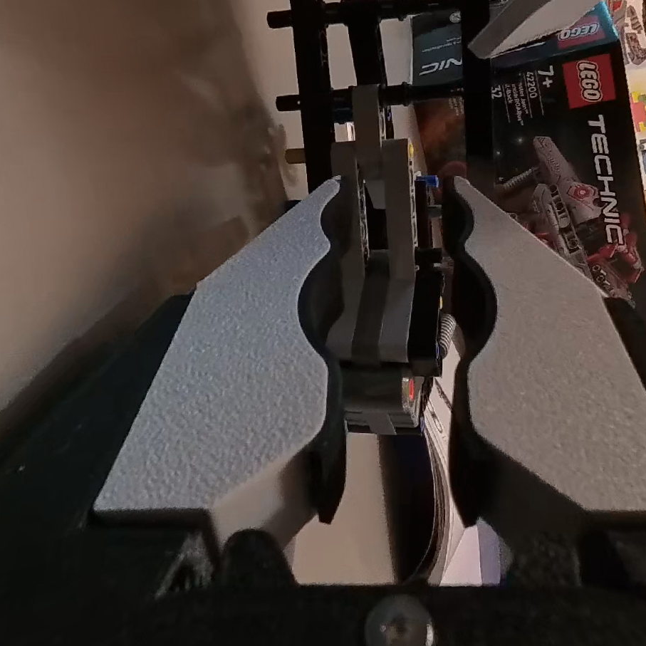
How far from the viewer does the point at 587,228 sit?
1.206 ft

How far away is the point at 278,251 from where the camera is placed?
0.105 meters

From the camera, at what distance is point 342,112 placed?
17.0 centimetres

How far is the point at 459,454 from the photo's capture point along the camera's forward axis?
0.254 feet

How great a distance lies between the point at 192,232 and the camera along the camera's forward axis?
13.4cm

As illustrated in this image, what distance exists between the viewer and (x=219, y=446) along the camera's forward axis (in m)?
0.075

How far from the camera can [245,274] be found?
0.101 metres

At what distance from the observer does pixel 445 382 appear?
29.4cm

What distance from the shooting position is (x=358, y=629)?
55 millimetres
